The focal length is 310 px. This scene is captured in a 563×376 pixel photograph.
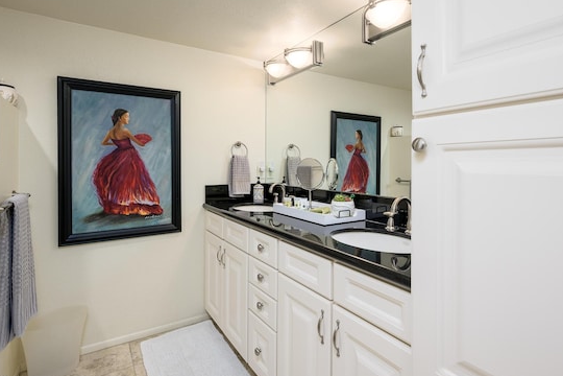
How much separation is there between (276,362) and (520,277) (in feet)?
4.07

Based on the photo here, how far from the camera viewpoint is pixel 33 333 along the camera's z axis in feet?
5.79

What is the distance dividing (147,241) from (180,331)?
29.3 inches

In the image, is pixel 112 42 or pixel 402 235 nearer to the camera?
pixel 402 235

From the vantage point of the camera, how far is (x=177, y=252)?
8.03ft

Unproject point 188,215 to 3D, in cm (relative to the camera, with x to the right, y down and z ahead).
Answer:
(-76, 22, 248)

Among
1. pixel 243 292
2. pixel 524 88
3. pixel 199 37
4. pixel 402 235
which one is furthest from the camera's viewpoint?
pixel 199 37

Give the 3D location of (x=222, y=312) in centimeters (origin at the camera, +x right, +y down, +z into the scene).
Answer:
(-42, 87, 217)

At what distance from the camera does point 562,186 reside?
575 millimetres

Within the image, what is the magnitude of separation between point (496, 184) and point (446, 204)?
0.12 m

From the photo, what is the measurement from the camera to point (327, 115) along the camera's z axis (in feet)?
7.25

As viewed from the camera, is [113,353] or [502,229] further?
[113,353]

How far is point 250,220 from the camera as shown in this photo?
1755 millimetres

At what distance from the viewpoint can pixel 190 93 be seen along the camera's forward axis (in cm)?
243

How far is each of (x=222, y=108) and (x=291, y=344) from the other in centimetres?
188

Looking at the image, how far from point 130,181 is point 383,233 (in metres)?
1.76

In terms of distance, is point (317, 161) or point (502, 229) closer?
point (502, 229)

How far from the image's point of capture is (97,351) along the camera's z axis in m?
2.16

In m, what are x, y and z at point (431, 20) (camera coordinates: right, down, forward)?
(0.38, -0.43, 0.77)

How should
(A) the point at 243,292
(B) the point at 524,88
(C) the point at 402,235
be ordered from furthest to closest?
(A) the point at 243,292
(C) the point at 402,235
(B) the point at 524,88

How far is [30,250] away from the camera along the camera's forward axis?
1678 millimetres

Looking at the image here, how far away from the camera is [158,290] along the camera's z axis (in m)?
2.39

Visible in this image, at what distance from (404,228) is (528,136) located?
104cm
